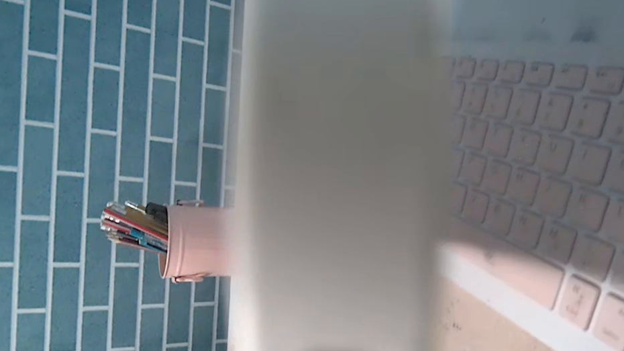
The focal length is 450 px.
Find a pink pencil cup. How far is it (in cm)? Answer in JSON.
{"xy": [198, 257], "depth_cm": 57.2}
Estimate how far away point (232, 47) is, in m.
0.752
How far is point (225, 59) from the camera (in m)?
0.747
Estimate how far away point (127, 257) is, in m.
0.696
